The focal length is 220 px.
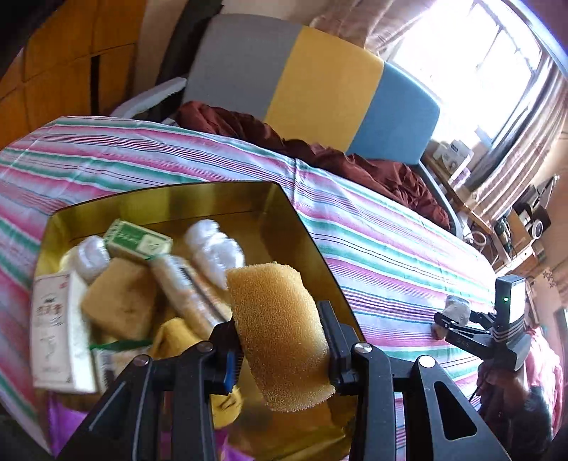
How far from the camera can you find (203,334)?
0.14 metres

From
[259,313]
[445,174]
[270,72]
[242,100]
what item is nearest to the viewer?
[259,313]

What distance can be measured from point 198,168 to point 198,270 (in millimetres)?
193

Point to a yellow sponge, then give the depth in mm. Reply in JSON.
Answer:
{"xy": [277, 330], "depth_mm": 83}

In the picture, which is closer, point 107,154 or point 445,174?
point 107,154

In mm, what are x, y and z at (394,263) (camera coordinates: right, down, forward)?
(187, 26, 330)

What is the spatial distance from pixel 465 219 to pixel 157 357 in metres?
1.40

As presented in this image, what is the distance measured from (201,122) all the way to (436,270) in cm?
59.6

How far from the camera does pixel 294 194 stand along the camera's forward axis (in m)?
0.33

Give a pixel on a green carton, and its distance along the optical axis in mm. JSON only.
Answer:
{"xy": [138, 241], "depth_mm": 177}

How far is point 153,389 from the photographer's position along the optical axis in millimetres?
57

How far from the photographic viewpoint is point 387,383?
5.5 centimetres

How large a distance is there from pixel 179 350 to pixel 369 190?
1.509ft

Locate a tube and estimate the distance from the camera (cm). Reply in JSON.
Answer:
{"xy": [188, 287], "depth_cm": 15.6}

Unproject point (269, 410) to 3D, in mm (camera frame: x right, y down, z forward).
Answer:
(-11, 146, 156)

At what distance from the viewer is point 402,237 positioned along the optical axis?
38.8 centimetres

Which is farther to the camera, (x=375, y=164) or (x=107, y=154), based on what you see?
(x=375, y=164)

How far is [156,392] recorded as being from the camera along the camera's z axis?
5.8 centimetres

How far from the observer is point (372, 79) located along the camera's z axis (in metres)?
0.65

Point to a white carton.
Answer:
[53, 326]

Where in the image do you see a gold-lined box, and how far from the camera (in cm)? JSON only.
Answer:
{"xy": [170, 199], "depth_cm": 21.2}

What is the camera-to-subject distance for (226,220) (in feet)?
0.86
